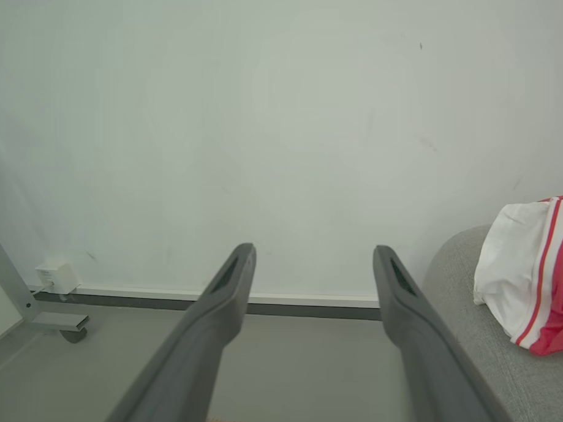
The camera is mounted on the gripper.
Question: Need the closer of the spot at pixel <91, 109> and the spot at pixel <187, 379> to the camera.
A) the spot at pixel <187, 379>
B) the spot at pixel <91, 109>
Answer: A

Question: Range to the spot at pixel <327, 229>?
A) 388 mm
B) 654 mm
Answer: B

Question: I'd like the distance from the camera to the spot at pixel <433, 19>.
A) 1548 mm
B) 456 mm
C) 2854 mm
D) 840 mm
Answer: B

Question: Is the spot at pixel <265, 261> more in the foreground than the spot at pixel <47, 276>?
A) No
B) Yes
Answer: B

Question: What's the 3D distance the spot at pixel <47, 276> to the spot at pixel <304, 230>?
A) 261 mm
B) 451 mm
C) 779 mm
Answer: C

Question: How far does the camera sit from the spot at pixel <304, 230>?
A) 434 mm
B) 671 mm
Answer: B

